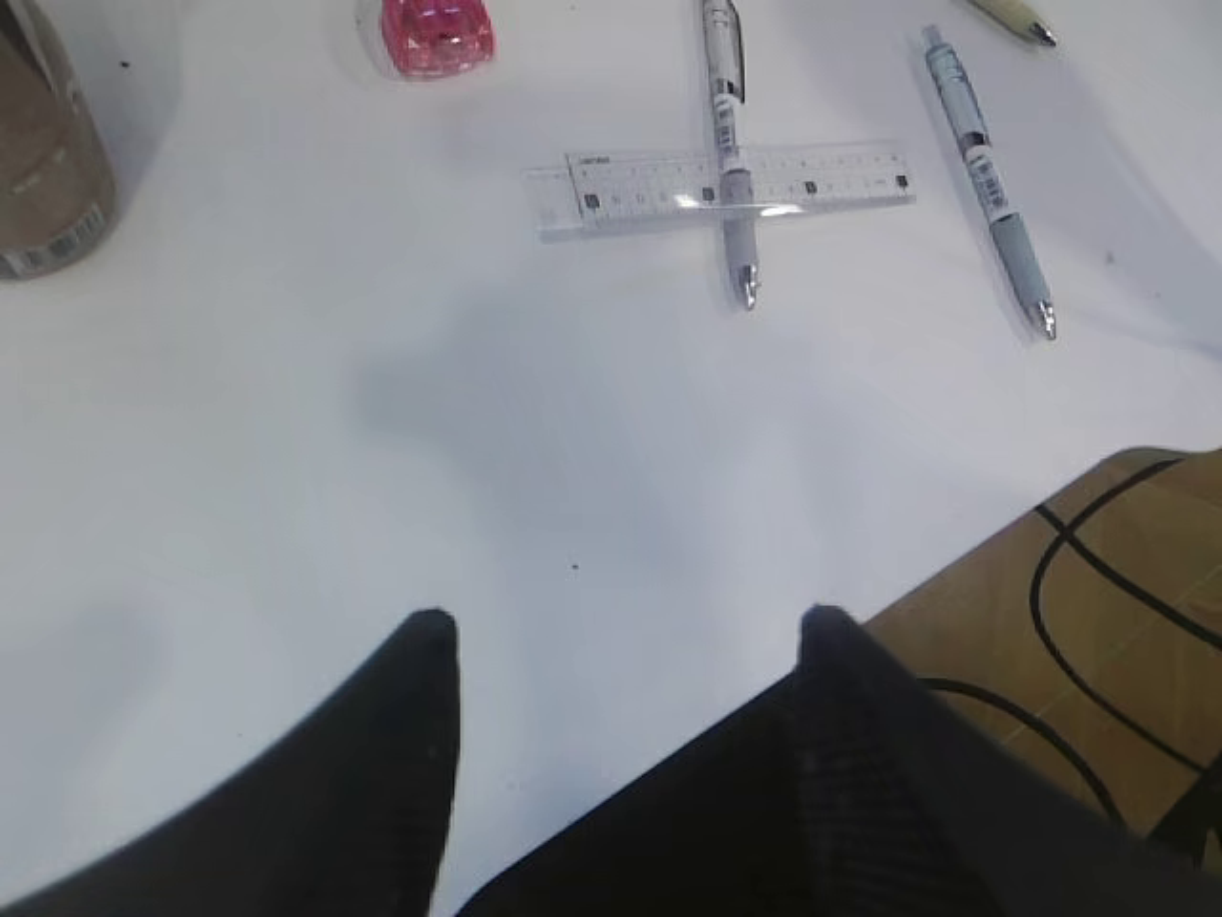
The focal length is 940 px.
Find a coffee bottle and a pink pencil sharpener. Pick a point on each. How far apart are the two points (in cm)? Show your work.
Coffee bottle: at (44, 153), depth ≈ 24.5 cm
Pink pencil sharpener: at (434, 33), depth ≈ 34.2 cm
Difference in the image plane ≈ 10.9 cm
Depth difference = 34.2 - 24.5 = 9.7 cm
Distance = √(difference in the image plane² + depth difference²) = √(10.9² + 9.7²) = 14.6 cm
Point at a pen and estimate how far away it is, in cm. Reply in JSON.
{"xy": [724, 132], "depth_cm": 37.3}
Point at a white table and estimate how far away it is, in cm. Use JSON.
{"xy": [382, 480], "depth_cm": 30.9}
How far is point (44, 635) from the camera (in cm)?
27.1
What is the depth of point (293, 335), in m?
0.312
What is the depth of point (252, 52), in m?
0.333
